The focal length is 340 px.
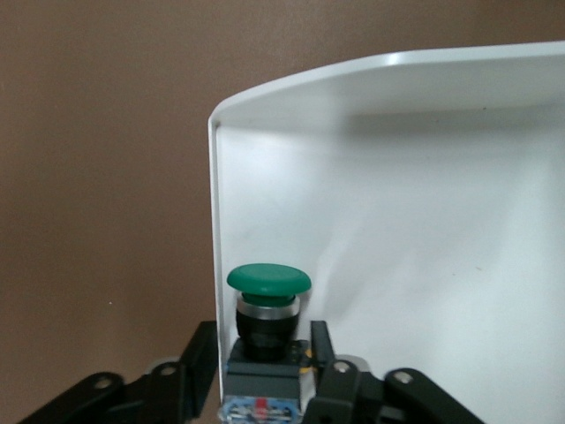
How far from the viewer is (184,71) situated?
0.847ft

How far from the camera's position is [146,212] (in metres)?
0.26

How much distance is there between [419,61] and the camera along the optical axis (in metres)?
0.12

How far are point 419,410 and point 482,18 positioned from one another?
27.5 cm

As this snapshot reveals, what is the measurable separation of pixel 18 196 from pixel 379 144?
27.3cm

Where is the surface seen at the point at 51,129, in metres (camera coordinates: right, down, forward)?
(-0.181, -0.065, 0.263)

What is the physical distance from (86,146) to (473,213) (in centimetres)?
27.1

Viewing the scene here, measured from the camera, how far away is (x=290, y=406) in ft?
0.45

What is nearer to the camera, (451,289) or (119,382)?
(119,382)

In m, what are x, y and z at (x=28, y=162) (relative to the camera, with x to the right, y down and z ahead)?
(-0.200, -0.040, 0.264)

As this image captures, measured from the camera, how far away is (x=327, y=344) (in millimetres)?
136

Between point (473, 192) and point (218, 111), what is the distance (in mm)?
138

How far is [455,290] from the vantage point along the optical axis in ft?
0.60

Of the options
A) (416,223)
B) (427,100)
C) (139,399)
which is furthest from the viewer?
(416,223)

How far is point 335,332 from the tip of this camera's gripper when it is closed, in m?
0.05

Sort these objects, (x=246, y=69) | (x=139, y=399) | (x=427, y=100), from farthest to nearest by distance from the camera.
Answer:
1. (x=246, y=69)
2. (x=427, y=100)
3. (x=139, y=399)

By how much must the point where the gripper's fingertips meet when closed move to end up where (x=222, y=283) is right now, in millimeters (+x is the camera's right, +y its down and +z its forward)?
(-23, -22, 23)

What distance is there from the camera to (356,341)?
0.19 meters

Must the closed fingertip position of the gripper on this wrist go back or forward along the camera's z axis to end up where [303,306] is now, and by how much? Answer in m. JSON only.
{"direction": "forward", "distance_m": 0.026}

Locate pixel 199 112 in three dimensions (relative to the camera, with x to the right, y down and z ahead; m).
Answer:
(-0.065, -0.076, 0.259)

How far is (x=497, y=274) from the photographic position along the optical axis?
0.18 meters

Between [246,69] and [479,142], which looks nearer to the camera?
[479,142]

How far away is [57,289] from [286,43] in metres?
0.26

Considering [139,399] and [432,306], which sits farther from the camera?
[432,306]

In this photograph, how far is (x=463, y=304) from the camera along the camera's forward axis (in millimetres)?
183

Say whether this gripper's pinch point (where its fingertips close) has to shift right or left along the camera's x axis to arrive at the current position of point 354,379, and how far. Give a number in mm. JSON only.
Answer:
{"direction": "right", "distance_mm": 33}

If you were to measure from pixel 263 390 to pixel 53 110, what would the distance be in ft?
0.85
